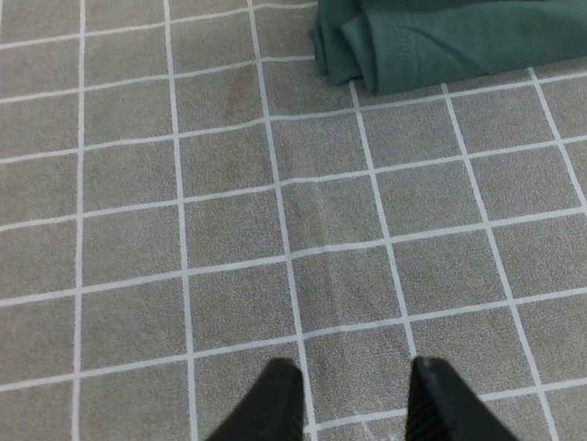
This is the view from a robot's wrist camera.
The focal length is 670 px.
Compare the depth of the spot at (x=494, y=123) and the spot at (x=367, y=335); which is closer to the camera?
The spot at (x=367, y=335)
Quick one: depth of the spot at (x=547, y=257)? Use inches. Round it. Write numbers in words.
Twelve inches
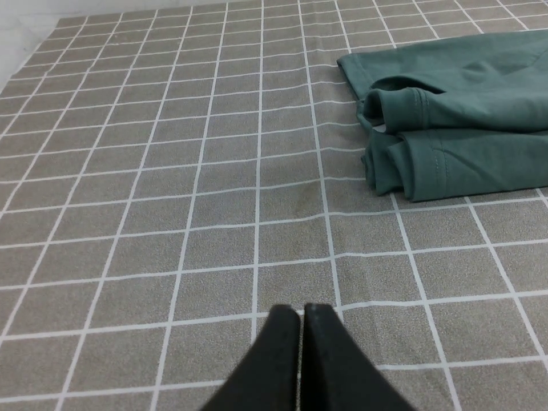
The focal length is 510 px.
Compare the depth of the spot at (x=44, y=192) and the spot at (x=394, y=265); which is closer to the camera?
The spot at (x=394, y=265)
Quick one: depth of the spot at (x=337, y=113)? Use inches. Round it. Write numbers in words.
Eighteen inches
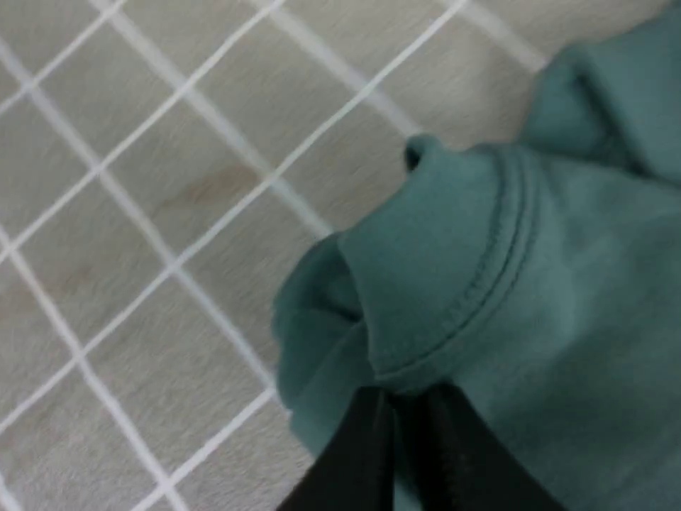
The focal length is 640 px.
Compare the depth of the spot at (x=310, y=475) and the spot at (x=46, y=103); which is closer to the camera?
The spot at (x=310, y=475)
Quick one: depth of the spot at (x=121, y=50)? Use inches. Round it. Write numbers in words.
Twelve inches
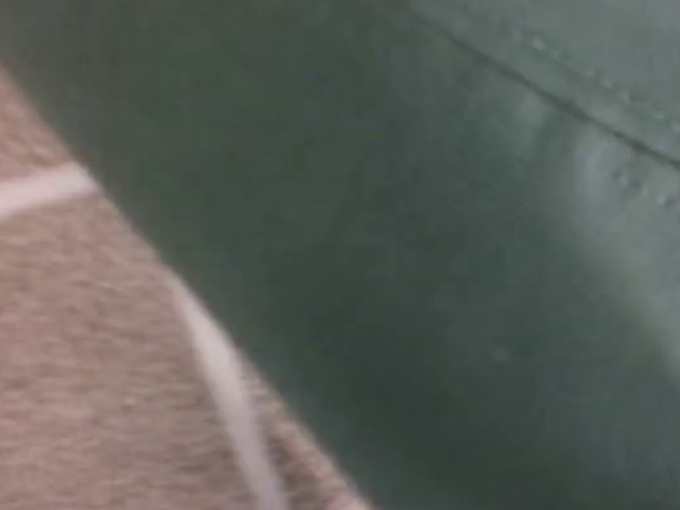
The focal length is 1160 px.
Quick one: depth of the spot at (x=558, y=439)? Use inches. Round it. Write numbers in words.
Five inches
